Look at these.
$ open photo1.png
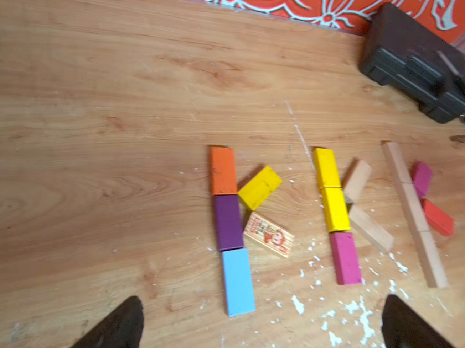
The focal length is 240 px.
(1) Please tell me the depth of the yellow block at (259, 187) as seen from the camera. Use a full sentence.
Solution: The distance between the lens and the yellow block at (259, 187) is 31 centimetres.
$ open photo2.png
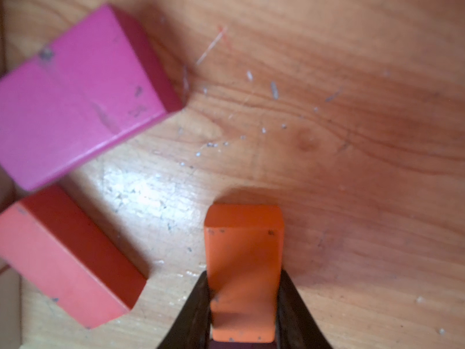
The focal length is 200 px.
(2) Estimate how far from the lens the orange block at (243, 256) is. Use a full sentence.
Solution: In camera coordinates, the orange block at (243, 256) has a depth of 8 centimetres.
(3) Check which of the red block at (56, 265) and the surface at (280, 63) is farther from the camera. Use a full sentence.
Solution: Of the red block at (56, 265) and the surface at (280, 63), the camera is farther from the red block at (56, 265).
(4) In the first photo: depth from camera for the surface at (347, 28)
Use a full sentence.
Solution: The range from the camera to the surface at (347, 28) is 55 centimetres.
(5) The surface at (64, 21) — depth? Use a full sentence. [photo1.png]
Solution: The estimated depth of the surface at (64, 21) from the camera is 36 centimetres.
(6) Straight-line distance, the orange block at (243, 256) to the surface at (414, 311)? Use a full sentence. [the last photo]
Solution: distance from the orange block at (243, 256) to the surface at (414, 311) is roughly 10 centimetres
